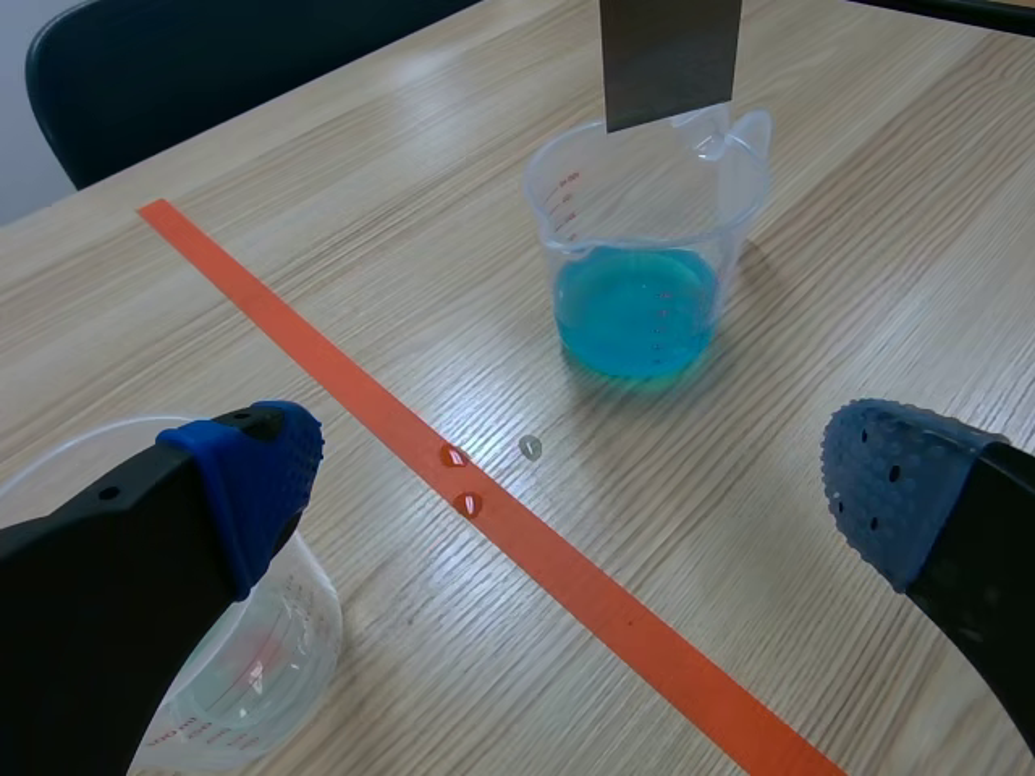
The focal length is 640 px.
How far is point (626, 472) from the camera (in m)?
0.262
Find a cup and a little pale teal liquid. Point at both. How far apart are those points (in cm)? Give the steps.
Cup: pixel (644, 210), depth ≈ 30.9 cm
Little pale teal liquid: pixel (631, 307), depth ≈ 25.3 cm
Gap in the image plane ≈ 5.8 cm
Depth gap = 30.9 - 25.3 = 5.6 cm
Total distance = √(gap in the image plane² + depth gap²) = √(5.8² + 5.6²) = 8.1 cm
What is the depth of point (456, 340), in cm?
32.0
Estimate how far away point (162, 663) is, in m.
0.082
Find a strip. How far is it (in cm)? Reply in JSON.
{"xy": [760, 742], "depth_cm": 19.6}
